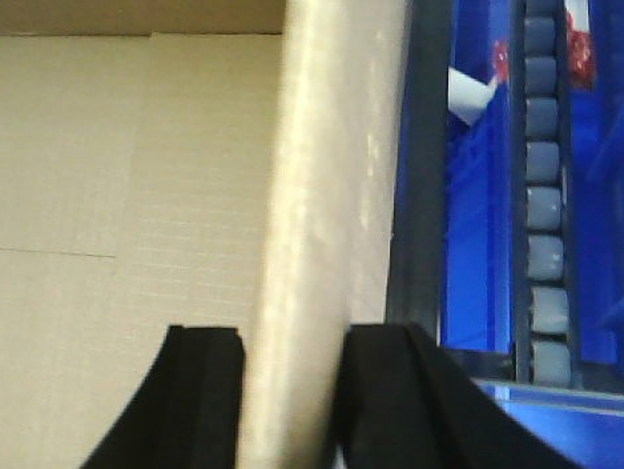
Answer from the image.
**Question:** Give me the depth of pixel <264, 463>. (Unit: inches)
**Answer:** About 3.3 inches

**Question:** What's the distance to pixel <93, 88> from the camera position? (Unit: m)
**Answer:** About 0.352 metres

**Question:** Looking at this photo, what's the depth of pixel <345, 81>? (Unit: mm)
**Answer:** About 100 millimetres

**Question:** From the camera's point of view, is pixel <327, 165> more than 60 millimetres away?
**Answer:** Yes

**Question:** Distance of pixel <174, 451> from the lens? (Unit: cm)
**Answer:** About 8.3 centimetres

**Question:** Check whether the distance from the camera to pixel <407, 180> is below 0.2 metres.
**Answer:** No

